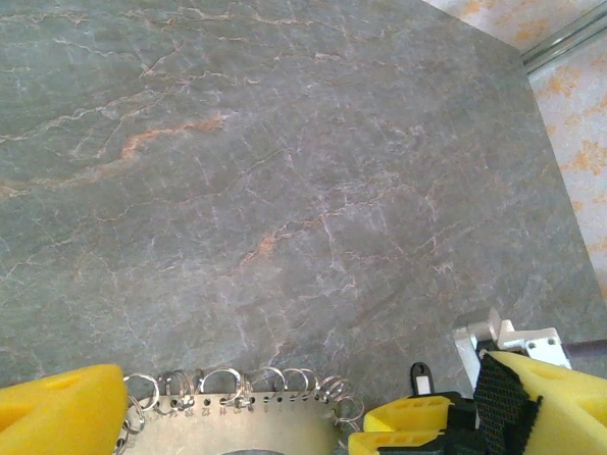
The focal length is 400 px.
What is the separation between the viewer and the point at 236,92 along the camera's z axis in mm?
322

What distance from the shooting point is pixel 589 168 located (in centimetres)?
65.4

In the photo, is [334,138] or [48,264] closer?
[48,264]

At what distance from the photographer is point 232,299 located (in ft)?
0.884

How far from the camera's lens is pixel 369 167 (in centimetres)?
38.7

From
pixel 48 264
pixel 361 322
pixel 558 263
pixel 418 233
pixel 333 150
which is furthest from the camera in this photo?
pixel 558 263

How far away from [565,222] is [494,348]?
1.582ft

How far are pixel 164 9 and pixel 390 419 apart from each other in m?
0.349

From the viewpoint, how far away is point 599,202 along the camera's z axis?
64.1 cm

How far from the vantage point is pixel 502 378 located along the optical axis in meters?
0.084

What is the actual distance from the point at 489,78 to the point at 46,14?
566 mm

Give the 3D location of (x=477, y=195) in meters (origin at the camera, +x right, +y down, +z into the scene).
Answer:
(0.208, -0.038, 0.482)

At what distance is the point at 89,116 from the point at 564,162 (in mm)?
723

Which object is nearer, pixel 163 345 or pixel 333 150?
pixel 163 345

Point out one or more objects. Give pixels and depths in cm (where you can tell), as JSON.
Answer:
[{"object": "metal frame post", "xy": [575, 30], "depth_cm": 64.8}, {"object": "keyring", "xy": [242, 398]}]

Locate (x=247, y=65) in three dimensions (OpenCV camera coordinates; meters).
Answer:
(-0.048, -0.137, 0.337)

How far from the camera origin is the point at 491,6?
23.11 inches

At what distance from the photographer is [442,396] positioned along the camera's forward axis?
0.282 m
